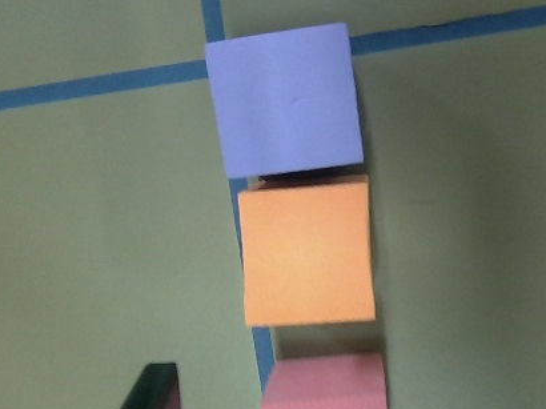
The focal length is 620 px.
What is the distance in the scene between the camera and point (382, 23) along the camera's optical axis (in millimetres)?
316

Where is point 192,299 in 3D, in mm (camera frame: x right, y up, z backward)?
(-45, -53, -351)

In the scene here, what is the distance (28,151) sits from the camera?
13.90 inches

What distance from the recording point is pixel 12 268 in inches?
14.34

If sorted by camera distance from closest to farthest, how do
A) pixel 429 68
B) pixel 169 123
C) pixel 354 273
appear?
pixel 354 273 → pixel 429 68 → pixel 169 123

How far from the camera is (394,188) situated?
32.6 centimetres

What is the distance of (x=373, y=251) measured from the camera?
33.3cm

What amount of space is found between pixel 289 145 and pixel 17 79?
0.558 feet

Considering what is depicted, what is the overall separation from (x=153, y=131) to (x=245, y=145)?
0.089 meters

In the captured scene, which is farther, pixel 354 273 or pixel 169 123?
pixel 169 123

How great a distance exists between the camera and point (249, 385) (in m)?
0.354

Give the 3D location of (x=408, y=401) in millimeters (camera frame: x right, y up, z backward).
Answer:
(76, -111, -342)

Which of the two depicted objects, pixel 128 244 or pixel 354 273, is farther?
pixel 128 244

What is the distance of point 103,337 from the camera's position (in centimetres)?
36.2

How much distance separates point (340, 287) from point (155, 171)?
128 millimetres

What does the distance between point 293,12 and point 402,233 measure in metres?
0.128

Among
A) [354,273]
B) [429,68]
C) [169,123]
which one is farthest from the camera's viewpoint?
[169,123]

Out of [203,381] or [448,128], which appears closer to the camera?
[448,128]

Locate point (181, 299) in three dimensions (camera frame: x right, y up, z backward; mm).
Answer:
(-51, -53, -352)

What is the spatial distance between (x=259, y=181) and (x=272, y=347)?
10.0 centimetres

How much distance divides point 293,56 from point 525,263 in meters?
0.167

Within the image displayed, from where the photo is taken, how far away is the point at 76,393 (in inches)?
14.56

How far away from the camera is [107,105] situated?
343 mm
